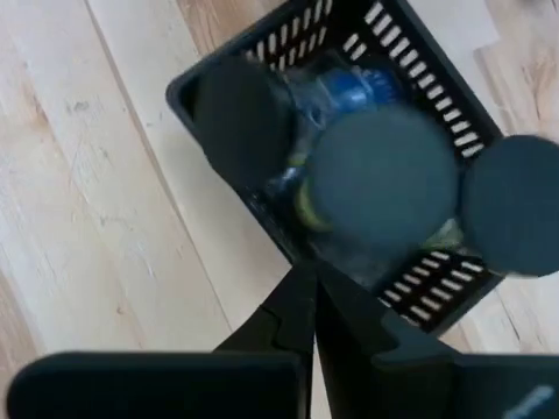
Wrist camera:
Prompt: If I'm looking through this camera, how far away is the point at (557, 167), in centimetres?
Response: Approx. 11.9 cm.

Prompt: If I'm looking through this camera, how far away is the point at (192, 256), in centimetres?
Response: Approx. 20.5 cm.

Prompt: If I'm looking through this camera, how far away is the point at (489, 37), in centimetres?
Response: Approx. 23.3 cm.

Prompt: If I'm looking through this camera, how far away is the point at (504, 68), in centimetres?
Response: Approx. 23.3 cm.

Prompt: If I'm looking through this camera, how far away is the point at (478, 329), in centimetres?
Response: Approx. 22.6 cm.

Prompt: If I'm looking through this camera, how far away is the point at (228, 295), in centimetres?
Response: Approx. 20.7 cm.

